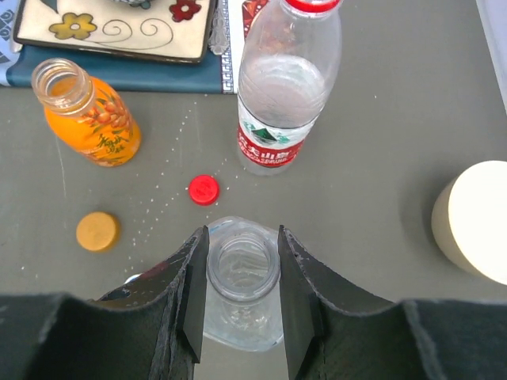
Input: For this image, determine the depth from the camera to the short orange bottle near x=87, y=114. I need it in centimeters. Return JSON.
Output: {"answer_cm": 24.9}
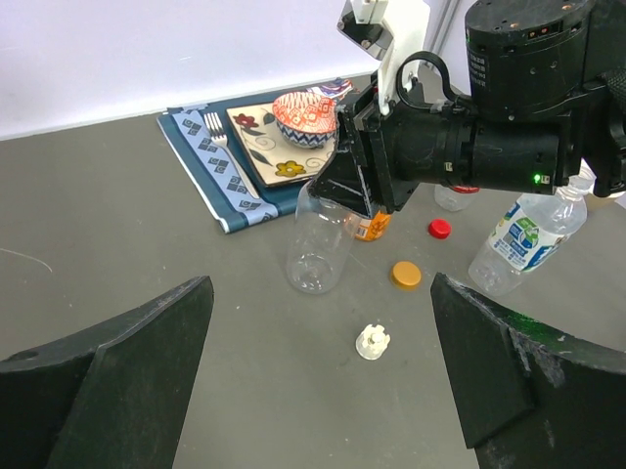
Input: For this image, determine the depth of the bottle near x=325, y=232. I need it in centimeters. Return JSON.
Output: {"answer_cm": 38.5}
